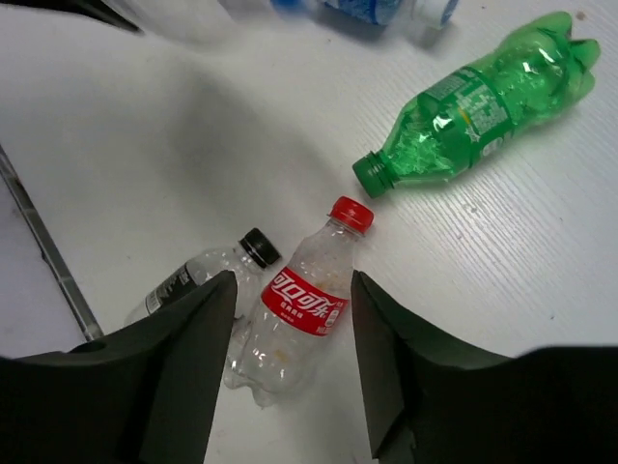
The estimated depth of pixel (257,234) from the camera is 30.5cm.
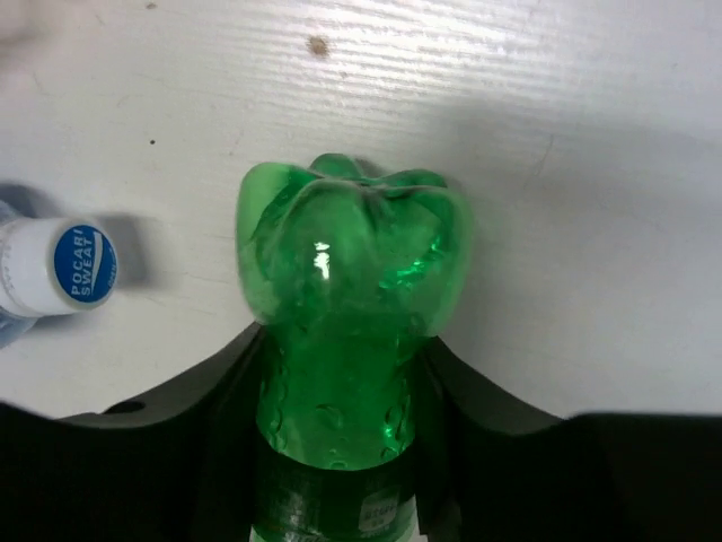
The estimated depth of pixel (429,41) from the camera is 12.8cm.
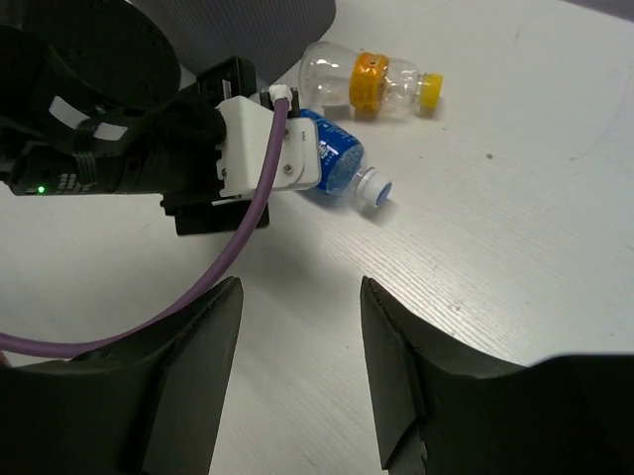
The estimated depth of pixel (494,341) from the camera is 32.2cm.
